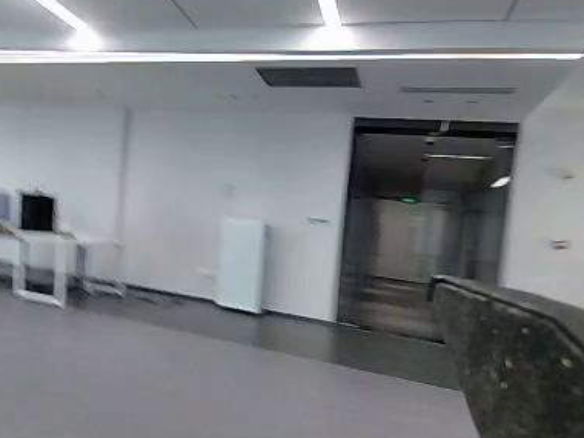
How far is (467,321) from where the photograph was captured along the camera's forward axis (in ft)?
0.293

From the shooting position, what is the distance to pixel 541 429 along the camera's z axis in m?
0.070

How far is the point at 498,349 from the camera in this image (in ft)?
0.261

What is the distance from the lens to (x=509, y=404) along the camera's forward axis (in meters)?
0.076
